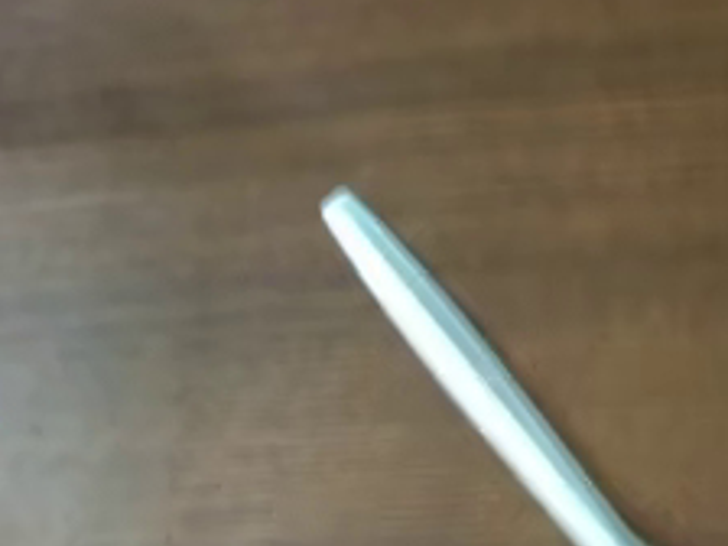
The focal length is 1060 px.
I need to know which of the spoon at x=492, y=394 and the spot at pixel x=144, y=108 is farther from the camera. Answer: The spot at pixel x=144, y=108.
Tell me the distance from the viewpoint to the spot at pixel x=134, y=14. Answer: About 10.4 inches.
Depth estimate for the spot at pixel x=281, y=424, please. Answer: About 9.1 inches.
Find the distance between the spot at pixel x=524, y=524 and the camera. Answer: About 8.3 inches.
How far into the scene is the spot at pixel x=336, y=245, counting from the camera? Answer: About 9.3 inches.
i need the depth for the spot at pixel x=112, y=183 Answer: About 10.0 inches.
